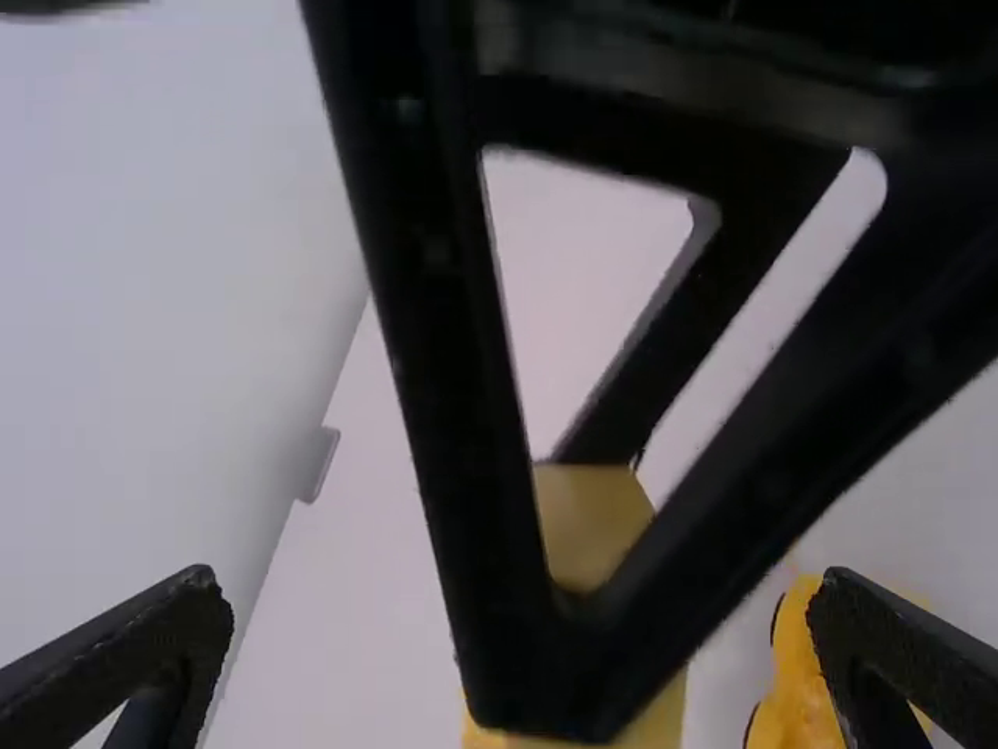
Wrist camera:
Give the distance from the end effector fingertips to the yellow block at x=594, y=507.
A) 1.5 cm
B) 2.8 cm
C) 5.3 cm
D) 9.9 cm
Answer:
B) 2.8 cm
